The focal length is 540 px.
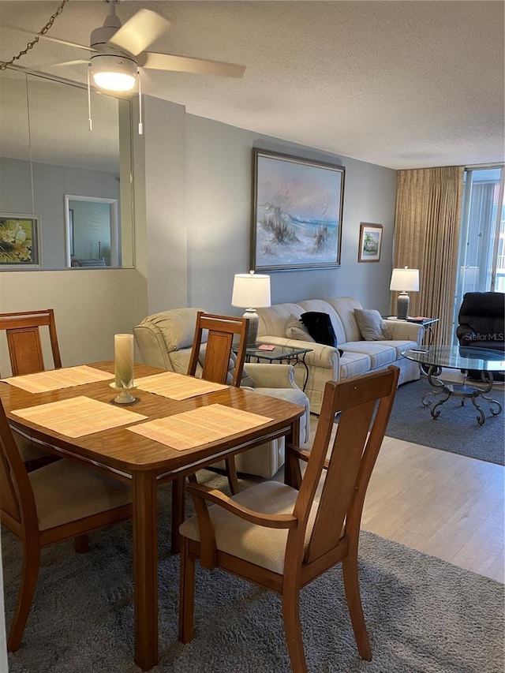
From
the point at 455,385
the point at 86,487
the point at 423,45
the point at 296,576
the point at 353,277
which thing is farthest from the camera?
the point at 353,277

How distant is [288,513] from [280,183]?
13.6 feet

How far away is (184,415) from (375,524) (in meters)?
1.30

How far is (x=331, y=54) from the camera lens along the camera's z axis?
301 cm

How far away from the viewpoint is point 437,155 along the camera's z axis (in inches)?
241

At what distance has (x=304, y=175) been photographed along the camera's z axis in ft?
18.6

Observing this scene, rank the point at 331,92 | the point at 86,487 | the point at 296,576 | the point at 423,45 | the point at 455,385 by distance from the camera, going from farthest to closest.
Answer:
the point at 455,385 > the point at 331,92 > the point at 423,45 > the point at 86,487 > the point at 296,576

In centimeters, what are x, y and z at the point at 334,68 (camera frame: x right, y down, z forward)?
(49, -160, 322)

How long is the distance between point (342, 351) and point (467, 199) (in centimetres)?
344

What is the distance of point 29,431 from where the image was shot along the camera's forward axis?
6.36ft

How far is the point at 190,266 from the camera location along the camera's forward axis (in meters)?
4.59

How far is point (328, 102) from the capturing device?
396 cm

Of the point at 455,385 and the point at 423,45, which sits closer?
the point at 423,45

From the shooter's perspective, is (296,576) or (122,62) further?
(122,62)

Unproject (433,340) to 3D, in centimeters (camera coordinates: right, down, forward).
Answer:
(235, 5, 702)

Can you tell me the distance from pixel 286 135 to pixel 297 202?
70 centimetres

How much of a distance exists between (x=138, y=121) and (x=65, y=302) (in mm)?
1433

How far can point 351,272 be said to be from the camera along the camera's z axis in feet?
22.1

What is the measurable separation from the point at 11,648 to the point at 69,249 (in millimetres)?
2607

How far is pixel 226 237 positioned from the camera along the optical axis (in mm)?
4906

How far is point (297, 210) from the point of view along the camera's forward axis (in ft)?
18.4

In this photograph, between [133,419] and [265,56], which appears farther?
[265,56]

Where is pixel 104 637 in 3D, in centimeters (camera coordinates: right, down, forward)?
(-52, 106, 191)
